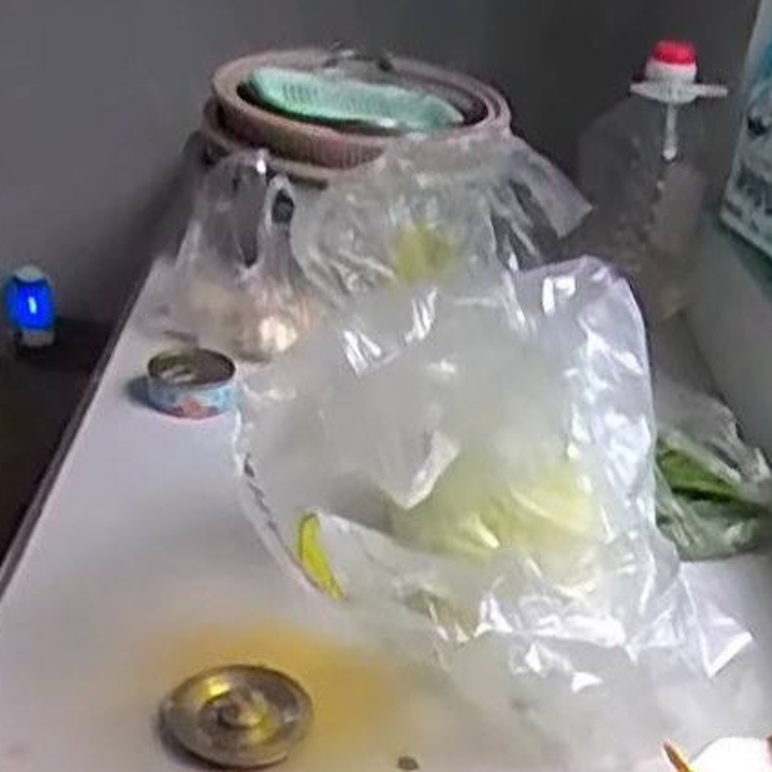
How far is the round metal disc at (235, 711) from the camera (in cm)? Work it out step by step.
Endpoints: (158, 715), (312, 715)
Actual size ~ 8.8 cm
Size in pixels = 312 - 158 = 154 px
Focal length ~ 1260 px
Depth = focal length * actual size / size in pixels = 1260 * 8.8 / 154 = 72.0 cm
